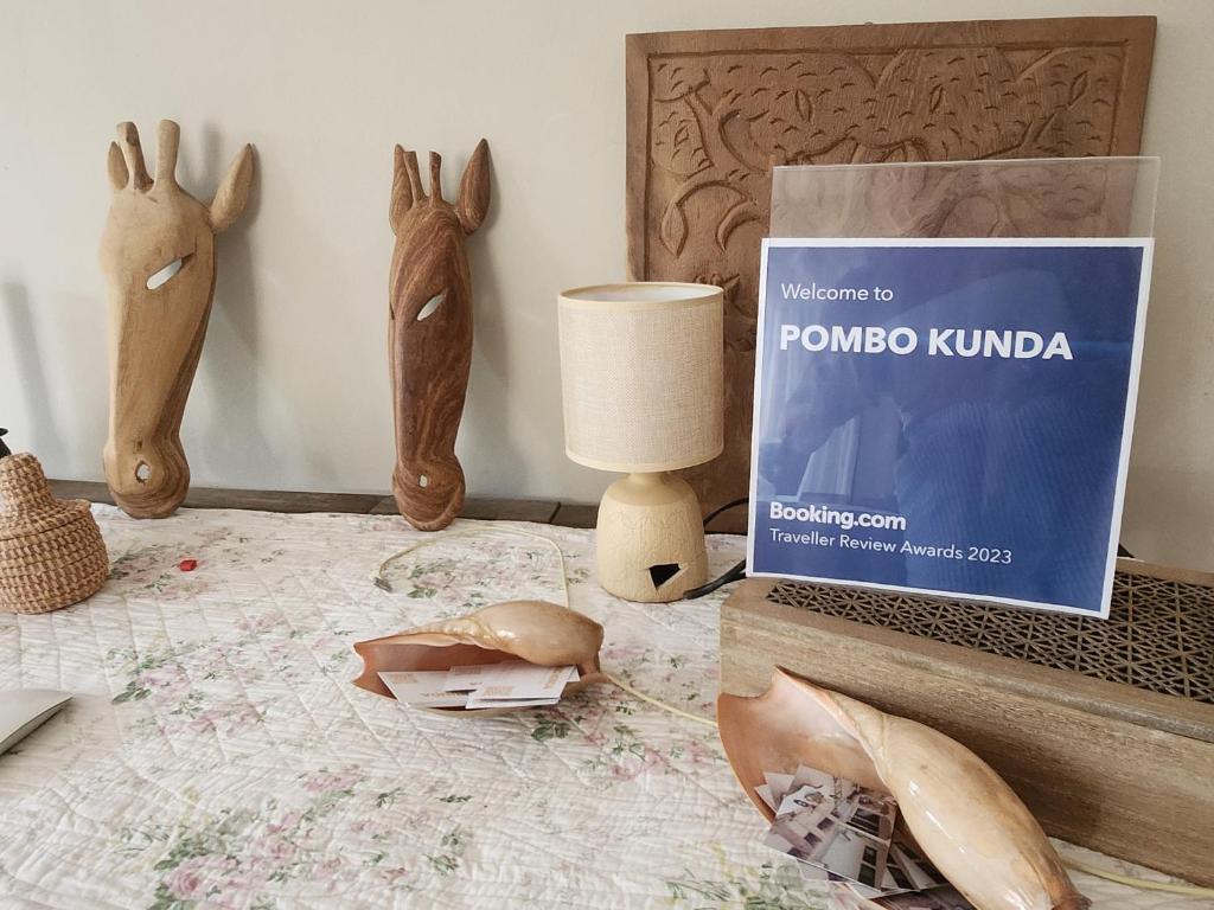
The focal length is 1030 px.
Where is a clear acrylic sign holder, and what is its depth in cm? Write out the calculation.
Position in the image: (970, 198)
Opposite edges: (773, 202), (1152, 194)
Span in pixels = sqrt((1152 - 773)^2 + (202 - 194)^2) = 379 px
Physical span: about 24.0 cm
Depth = focal length * physical span / span in pixels = 1030 * 24.0 / 379 = 65.2 cm
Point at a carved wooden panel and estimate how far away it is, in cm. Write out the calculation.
Position in the image: (845, 119)
Opposite edges: (630, 224), (1151, 17)
Span in pixels = sqrt((1151 - 630)^2 + (224 - 17)^2) = 561 px
Physical span: about 47.8 cm
Depth = focal length * physical span / span in pixels = 1030 * 47.8 / 561 = 87.8 cm
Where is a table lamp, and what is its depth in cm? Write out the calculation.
Position in the image: (644, 422)
Opposite edges: (639, 284), (653, 600)
Span in pixels = sqrt((653 - 639)^2 + (600 - 284)^2) = 316 px
Physical span: about 25.0 cm
Depth = focal length * physical span / span in pixels = 1030 * 25.0 / 316 = 81.5 cm
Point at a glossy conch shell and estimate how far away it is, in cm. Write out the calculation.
Position in the image: (491, 645)
Opposite edges: (359, 654), (602, 633)
Span in pixels = sqrt((602 - 359)^2 + (654 - 633)^2) = 244 px
Physical span: about 17.1 cm
Depth = focal length * physical span / span in pixels = 1030 * 17.1 / 244 = 72.2 cm
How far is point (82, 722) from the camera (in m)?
0.712
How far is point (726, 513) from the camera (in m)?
0.994
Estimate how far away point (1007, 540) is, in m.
0.664
